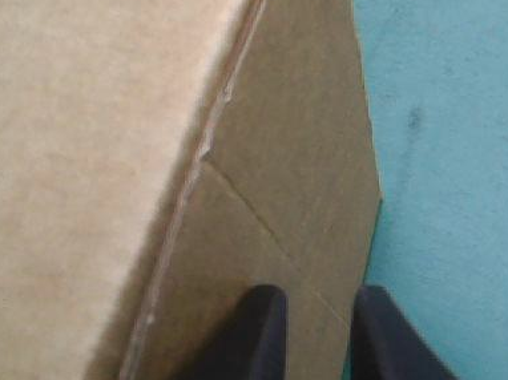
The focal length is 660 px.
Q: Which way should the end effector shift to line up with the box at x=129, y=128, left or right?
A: left
